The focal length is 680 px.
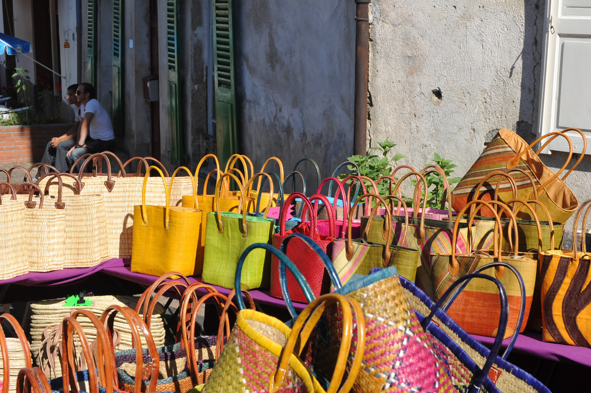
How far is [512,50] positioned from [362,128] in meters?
1.29

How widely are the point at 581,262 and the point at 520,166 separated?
2.66 ft

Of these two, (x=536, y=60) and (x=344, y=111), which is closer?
(x=536, y=60)

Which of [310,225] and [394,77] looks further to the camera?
[394,77]

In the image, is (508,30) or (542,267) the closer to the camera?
(542,267)

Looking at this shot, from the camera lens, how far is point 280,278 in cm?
192

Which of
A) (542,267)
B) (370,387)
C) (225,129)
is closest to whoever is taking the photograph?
(370,387)

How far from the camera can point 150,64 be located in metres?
10.2

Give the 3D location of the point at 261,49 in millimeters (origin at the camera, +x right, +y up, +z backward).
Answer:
(-331, 1451, -6776)

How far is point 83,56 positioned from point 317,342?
11838 millimetres

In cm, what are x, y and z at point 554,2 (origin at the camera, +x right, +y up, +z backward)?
(155, 117, -404)

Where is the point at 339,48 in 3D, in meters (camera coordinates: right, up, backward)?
(0.36, 1.19, -5.48)

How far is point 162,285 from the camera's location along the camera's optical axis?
3.69m

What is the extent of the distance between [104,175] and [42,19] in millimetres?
13668

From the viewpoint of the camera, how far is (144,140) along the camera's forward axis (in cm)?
1032

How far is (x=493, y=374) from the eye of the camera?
6.61ft

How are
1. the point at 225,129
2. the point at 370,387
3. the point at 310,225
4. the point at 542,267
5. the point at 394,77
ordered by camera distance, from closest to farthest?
the point at 370,387 → the point at 542,267 → the point at 310,225 → the point at 394,77 → the point at 225,129

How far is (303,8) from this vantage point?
19.6 feet

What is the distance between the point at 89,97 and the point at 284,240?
22.9 ft

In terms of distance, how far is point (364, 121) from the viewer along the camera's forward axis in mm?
5166

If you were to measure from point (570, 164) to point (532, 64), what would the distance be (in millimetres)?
671

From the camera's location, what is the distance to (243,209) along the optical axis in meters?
3.13

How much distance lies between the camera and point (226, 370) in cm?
167
